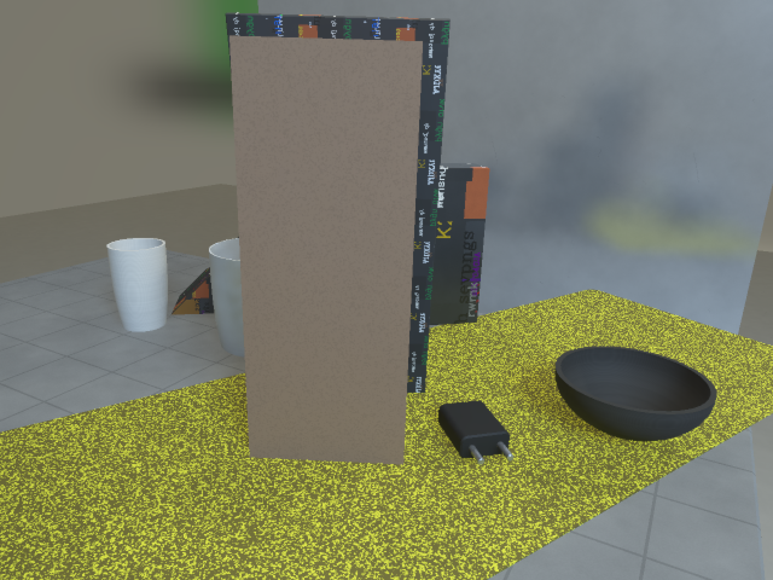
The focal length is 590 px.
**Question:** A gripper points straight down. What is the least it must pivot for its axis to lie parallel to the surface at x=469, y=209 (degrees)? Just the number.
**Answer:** 0

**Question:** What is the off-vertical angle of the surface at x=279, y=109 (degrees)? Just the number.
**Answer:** 0

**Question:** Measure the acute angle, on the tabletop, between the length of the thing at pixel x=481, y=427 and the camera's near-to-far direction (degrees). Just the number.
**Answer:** 15

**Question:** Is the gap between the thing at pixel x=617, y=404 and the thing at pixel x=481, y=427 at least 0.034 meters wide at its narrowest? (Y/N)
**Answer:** Y.

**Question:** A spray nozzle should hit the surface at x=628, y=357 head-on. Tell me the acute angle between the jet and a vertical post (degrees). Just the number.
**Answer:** 81

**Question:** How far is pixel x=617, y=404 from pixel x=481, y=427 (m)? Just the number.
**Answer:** 0.084

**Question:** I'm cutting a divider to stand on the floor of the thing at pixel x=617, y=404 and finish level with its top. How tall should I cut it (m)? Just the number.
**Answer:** 0.035

